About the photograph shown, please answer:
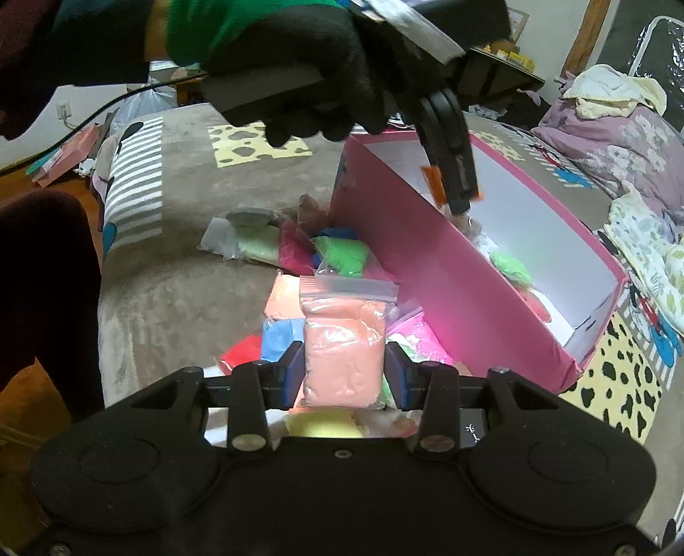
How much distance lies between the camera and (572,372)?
157 mm

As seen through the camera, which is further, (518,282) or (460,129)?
(518,282)

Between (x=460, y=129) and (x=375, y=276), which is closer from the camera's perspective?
(x=460, y=129)

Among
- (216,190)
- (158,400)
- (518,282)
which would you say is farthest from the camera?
(216,190)

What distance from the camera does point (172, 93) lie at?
0.979 metres

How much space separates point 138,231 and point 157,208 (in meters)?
0.040

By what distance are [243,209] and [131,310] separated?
15.0cm

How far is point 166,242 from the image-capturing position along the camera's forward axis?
0.290m

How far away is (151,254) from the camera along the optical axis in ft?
0.911

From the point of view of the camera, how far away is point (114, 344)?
217 mm

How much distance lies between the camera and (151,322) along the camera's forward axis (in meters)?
0.235

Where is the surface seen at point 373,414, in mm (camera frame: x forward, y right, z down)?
(218, 22, 102)

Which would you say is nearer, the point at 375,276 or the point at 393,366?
the point at 393,366

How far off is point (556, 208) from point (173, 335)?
0.416 m

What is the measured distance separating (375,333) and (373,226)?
0.160 meters

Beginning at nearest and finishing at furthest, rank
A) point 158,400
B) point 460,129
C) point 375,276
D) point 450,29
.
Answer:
point 158,400 → point 450,29 → point 460,129 → point 375,276

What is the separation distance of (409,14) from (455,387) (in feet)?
0.509

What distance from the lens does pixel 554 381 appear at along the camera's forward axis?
169mm

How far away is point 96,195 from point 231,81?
0.685 meters

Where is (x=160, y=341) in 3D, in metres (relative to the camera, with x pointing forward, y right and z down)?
(0.226, -0.149, 0.053)

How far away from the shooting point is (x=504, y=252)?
1.270 ft

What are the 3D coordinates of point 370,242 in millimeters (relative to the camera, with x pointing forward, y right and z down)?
(297, 25, -31)

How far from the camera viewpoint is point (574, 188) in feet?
2.263
